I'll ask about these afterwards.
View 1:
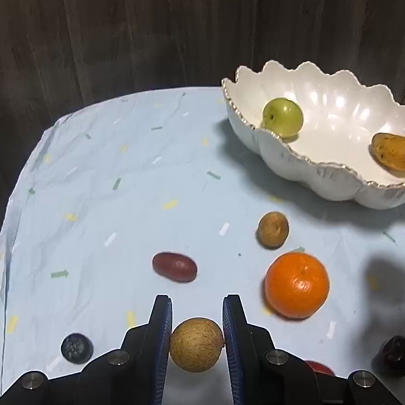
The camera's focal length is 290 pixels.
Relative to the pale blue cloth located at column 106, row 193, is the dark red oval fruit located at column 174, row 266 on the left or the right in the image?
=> right
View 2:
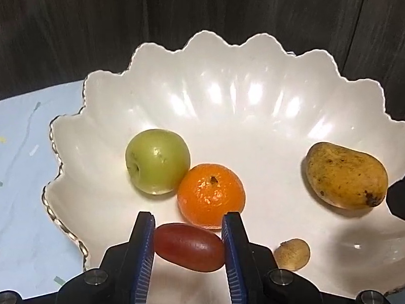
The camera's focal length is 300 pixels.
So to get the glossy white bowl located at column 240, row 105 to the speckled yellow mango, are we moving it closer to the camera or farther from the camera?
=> closer
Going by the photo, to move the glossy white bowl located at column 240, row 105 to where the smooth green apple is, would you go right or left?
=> left
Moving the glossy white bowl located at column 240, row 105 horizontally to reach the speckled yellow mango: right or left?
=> right
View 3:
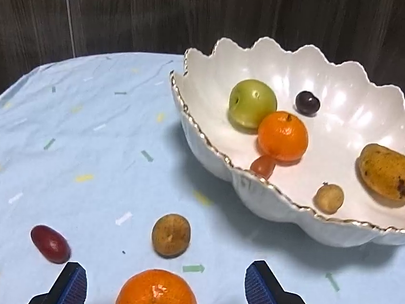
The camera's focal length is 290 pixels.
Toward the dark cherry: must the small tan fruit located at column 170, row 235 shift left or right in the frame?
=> right
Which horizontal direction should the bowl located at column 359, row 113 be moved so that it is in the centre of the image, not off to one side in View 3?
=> left
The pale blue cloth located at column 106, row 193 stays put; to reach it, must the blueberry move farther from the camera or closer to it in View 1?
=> farther
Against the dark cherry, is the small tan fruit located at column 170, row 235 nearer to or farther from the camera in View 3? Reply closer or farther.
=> closer
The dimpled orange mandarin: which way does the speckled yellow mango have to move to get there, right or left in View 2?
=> left
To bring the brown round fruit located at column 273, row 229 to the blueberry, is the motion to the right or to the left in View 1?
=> left
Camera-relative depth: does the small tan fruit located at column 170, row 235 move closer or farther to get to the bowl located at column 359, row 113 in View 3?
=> farther
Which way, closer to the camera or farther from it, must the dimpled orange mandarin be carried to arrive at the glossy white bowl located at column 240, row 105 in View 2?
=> farther
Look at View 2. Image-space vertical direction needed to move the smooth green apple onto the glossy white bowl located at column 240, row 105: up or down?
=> up
